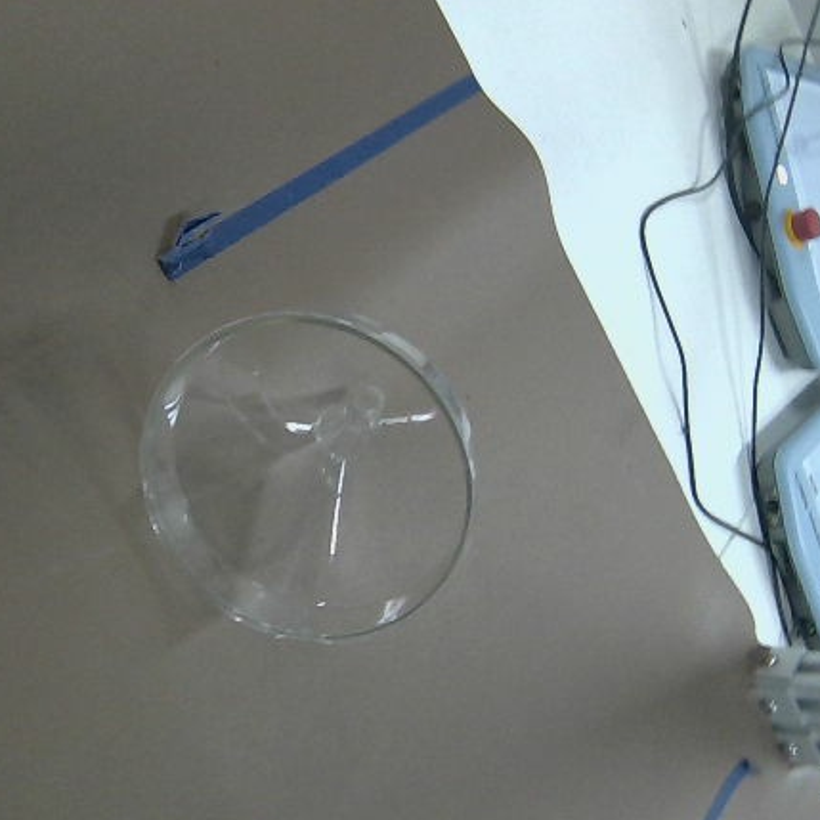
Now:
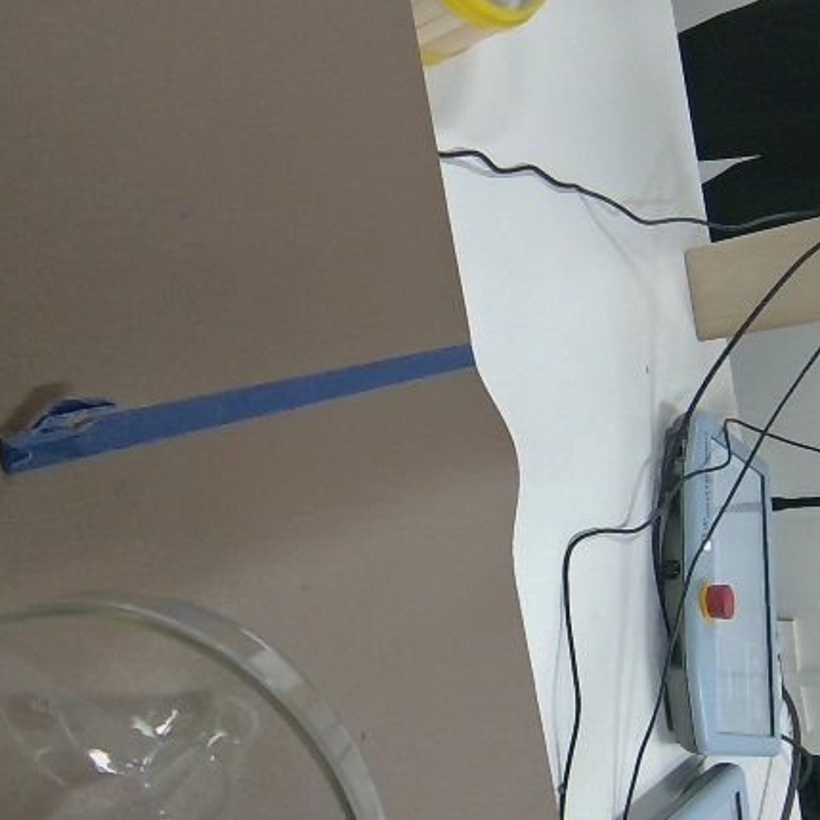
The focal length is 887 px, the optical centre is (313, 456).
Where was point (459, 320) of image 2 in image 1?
[456, 57]
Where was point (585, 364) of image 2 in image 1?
[618, 47]
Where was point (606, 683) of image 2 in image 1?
[709, 331]
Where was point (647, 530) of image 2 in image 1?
[720, 182]
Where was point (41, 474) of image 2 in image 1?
[190, 275]
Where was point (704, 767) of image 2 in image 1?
out of view
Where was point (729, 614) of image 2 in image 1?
[819, 234]
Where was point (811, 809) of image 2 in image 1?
out of view
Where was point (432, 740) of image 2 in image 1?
[525, 388]
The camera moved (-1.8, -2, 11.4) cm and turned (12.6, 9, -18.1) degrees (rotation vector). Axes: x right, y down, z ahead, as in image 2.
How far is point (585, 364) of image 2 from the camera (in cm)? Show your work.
Same point in image 1: (618, 47)
Lens distortion: small
With the camera's turn undone = (618, 47) rotated by (-12.6, -9, 18.1) degrees = (528, 355)
Disparity in x = 528 - 585 = -57 px
Pixels from centre = 528 - 313 = 215 px
Depth = (focal length · move right - pixels from centre · move ahead) / disparity = (887 · (-1.8) - 215 · 11.4) / (-57) = (-1596.6 - 2451) / (-57) = -4047.6 / (-57) = 71.0 cm
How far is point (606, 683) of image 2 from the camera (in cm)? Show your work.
Same point in image 1: (709, 331)
Lens distortion: small
With the camera's turn undone = (709, 331) rotated by (-12.6, -9, 18.1) degrees = (544, 628)
Disparity in x = 544 - 606 = -62 px
Pixels from centre = 544 - 313 = 231 px
Depth = (focal length · move right - pixels from centre · move ahead) / disparity = (887 · (-1.8) - 231 · 11.4) / (-62) = (-1596.6 - 2633.4) / (-62) = -4230 / (-62) = 68.2 cm
